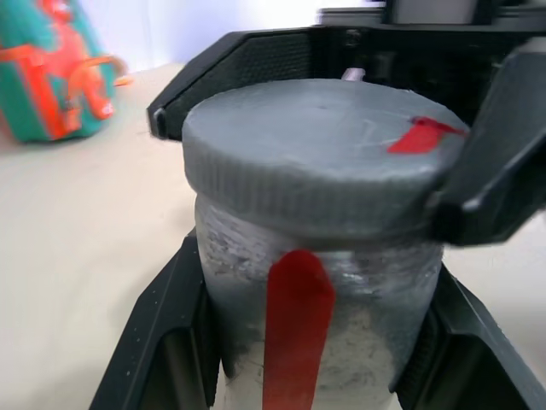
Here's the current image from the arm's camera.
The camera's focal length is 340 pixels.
Query: Please identify which of the jar located at (357, 332) and pixel (70, 30) is nearest the camera.
Result: Should be the jar located at (357, 332).
Query: Pixel (224, 93) is how far from the camera?
Result: It's 2.6 inches away.
Query: For pixel (410, 333) and pixel (491, 20), whose distance to the camera is larger?
Result: Farther: pixel (491, 20)
Query: What depth does the camera see pixel (216, 86) at?
Result: Depth: 2.8 inches.
Query: How much distance separates the camera from pixel (402, 365)?
Result: It's about 2.5 inches away.
Query: I'd like the distance from the camera to pixel (266, 397).
Result: Roughly 2.5 inches from the viewpoint.
Query: Report the point-to-point distance between pixel (70, 30) and pixel (410, 333).
Result: Looks like 22.1 inches.
